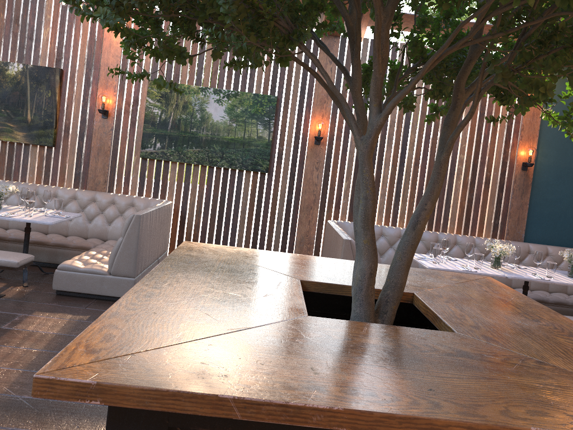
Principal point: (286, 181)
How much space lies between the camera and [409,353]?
4.74 ft

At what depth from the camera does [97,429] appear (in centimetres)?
259

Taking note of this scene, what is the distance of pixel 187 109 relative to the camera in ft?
20.7

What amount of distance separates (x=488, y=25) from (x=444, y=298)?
4996 millimetres

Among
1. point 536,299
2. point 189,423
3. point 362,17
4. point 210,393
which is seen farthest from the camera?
point 362,17

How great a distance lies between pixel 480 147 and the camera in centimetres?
649

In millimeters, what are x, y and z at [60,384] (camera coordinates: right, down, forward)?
(-476, 428, 1043)

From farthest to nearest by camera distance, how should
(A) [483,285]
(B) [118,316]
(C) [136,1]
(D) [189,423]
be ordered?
(A) [483,285]
(C) [136,1]
(B) [118,316]
(D) [189,423]

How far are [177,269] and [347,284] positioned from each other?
0.76 metres

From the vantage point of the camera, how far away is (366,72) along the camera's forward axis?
2.68 m

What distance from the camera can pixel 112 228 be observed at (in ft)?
20.0

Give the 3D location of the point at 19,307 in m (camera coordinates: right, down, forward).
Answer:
(-2.29, 1.08, 4.25)

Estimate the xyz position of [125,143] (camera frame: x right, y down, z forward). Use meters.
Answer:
(-2.07, -0.49, 6.37)

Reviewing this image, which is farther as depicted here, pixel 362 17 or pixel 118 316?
pixel 362 17

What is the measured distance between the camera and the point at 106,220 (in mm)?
6122

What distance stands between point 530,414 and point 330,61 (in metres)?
5.64

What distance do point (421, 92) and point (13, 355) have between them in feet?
17.4

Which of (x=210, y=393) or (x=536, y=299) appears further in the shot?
(x=536, y=299)

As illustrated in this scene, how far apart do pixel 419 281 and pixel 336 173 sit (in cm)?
402

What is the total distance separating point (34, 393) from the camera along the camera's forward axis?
1042 millimetres

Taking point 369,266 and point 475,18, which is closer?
point 369,266

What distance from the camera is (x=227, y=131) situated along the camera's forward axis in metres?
6.33

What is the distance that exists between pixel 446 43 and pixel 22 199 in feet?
16.1
